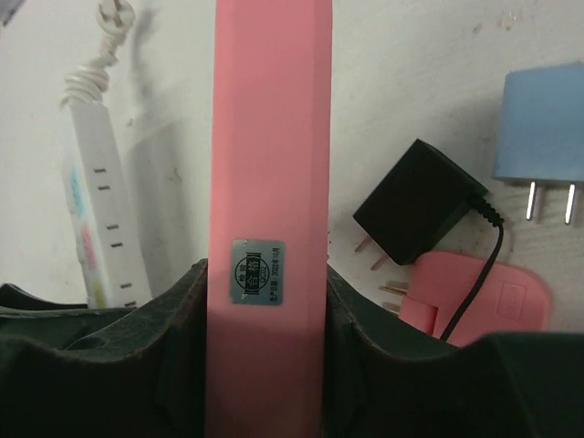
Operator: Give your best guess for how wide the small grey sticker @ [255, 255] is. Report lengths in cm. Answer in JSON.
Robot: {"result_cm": 1.3}
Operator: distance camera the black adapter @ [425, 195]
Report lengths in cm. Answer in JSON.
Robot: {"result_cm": 17.3}
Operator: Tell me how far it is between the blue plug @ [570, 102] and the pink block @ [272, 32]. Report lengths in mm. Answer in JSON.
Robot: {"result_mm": 119}
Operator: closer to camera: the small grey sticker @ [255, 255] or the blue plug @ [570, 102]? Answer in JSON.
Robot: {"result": "small grey sticker"}
